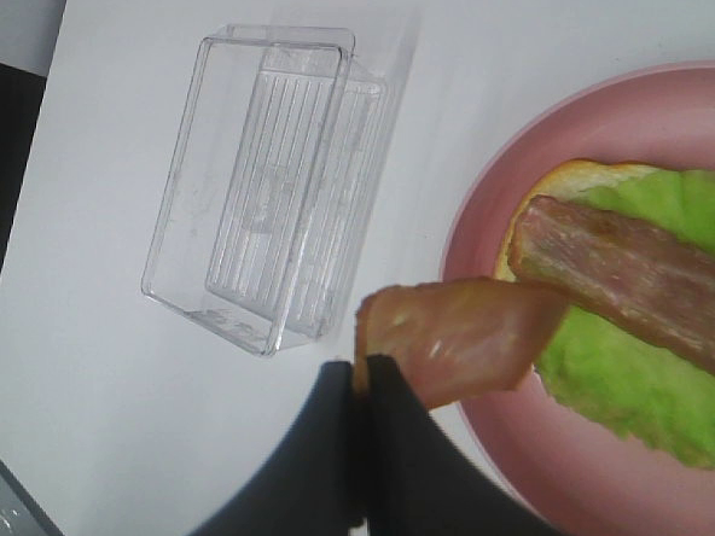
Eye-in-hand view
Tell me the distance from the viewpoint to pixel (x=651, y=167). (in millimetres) 259 millimetres.
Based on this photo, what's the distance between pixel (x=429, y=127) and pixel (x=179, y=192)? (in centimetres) 22.2 centimetres.
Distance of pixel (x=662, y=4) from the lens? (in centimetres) 28.6 centimetres.
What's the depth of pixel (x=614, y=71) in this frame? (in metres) 0.296 metres.
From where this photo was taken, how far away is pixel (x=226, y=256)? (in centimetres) 44.9 centimetres.
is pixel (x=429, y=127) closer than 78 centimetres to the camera Yep.
